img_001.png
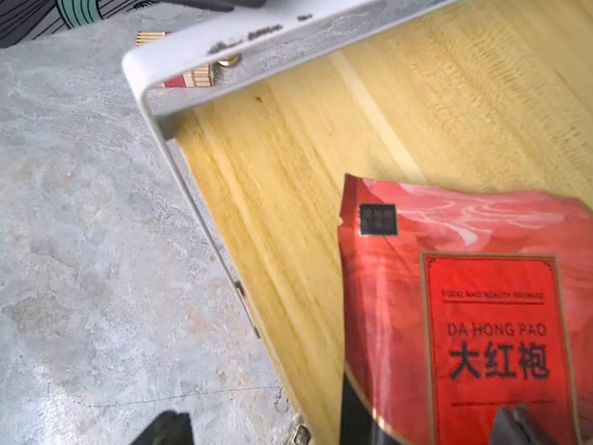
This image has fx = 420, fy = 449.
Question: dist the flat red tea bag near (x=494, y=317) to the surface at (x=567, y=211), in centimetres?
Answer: 4.1 cm

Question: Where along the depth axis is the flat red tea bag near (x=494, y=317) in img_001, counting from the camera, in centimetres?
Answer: 9.4 cm

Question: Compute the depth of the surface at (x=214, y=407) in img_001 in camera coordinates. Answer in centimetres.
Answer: 41.1 cm

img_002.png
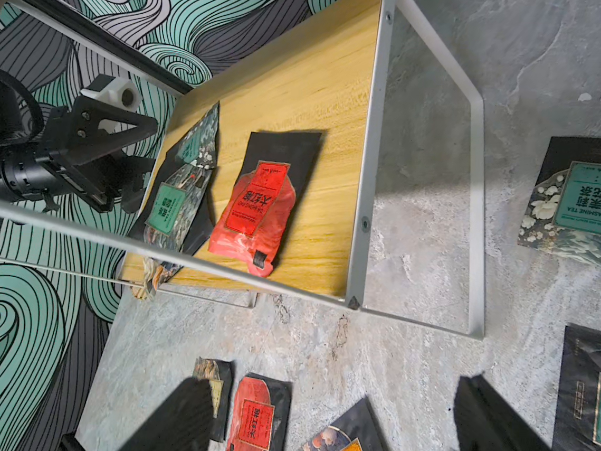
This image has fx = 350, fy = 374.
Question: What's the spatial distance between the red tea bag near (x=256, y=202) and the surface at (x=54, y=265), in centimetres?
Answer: 67.7 cm

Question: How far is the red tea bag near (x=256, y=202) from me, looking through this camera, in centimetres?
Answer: 22.9 cm

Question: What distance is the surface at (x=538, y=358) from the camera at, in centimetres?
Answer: 24.0 cm

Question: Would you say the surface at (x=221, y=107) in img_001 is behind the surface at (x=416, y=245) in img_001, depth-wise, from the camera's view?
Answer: yes

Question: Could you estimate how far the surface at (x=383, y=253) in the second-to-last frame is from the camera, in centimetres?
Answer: 10.0 cm

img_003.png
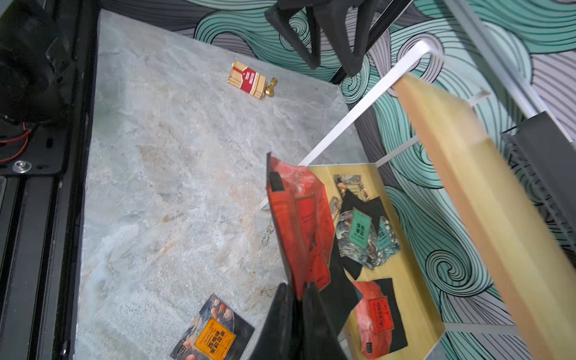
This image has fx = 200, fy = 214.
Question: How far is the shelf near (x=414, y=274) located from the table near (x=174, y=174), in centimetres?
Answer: 45.7 cm

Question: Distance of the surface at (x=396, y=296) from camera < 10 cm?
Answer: no

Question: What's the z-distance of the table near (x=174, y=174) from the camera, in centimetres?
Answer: 36.3 cm

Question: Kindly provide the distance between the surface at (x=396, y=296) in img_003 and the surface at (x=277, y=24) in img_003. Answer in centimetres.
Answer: 37.8 cm

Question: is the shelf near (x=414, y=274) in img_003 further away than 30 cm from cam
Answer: yes

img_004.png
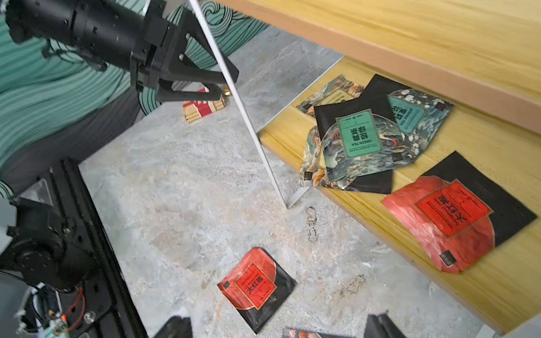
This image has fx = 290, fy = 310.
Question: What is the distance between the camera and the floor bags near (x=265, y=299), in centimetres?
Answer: 40.4 cm

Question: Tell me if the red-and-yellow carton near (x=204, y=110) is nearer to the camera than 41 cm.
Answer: no

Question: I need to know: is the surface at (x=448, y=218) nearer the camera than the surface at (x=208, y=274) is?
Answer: yes

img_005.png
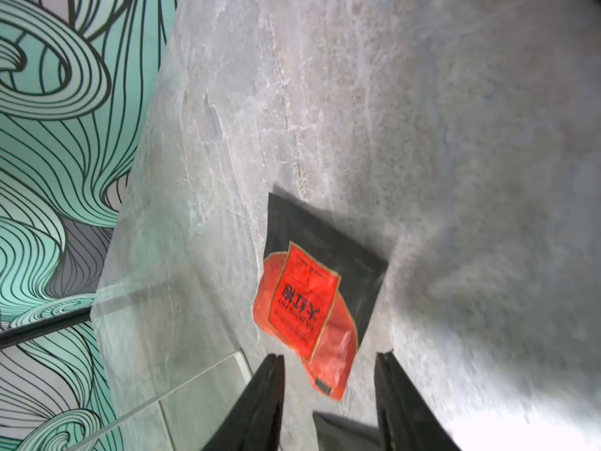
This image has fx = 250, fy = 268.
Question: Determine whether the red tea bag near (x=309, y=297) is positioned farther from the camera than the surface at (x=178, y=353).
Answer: no

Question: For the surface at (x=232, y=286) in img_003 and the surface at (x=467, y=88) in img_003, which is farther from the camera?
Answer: the surface at (x=467, y=88) in img_003

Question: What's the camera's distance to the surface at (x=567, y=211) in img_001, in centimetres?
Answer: 11.1 cm

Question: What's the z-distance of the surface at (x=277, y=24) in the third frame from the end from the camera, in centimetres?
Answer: 20.9 cm

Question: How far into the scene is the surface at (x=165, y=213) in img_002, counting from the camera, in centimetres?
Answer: 30.6 cm

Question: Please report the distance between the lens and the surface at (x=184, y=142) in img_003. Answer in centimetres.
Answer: 39.5 cm

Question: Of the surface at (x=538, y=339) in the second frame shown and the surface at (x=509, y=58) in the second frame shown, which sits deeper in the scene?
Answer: the surface at (x=509, y=58) in the second frame shown

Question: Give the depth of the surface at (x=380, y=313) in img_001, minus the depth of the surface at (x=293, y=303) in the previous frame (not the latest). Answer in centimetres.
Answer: -29.9 cm

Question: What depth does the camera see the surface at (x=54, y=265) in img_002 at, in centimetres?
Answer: 73.2 cm

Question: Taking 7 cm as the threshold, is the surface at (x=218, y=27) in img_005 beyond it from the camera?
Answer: yes

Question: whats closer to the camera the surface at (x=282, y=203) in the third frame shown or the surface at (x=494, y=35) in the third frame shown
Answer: the surface at (x=282, y=203) in the third frame shown

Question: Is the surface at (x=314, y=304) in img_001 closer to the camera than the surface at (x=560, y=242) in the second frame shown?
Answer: yes

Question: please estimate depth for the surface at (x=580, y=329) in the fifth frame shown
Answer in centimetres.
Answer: 6.6 cm

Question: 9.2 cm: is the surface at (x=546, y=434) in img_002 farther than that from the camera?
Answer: yes

